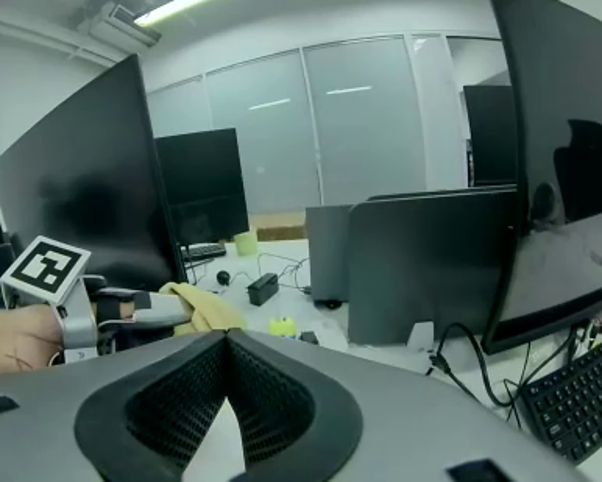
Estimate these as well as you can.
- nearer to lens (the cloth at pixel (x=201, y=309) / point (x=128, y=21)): The cloth at pixel (x=201, y=309)
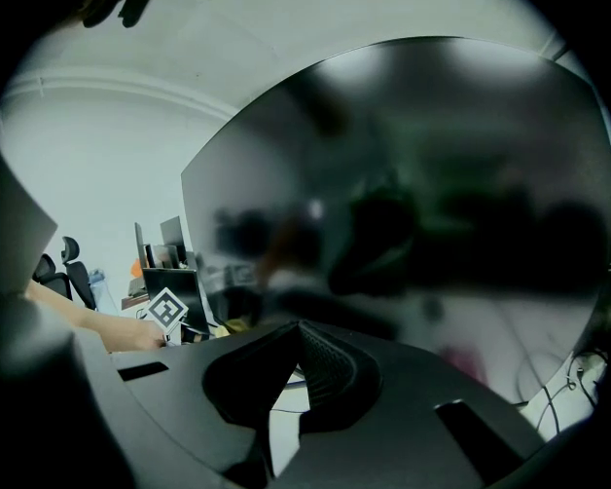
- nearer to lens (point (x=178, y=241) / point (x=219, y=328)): Point (x=219, y=328)
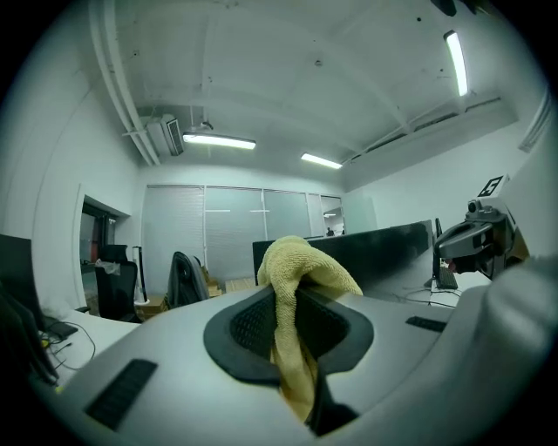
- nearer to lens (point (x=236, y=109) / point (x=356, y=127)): Point (x=236, y=109)
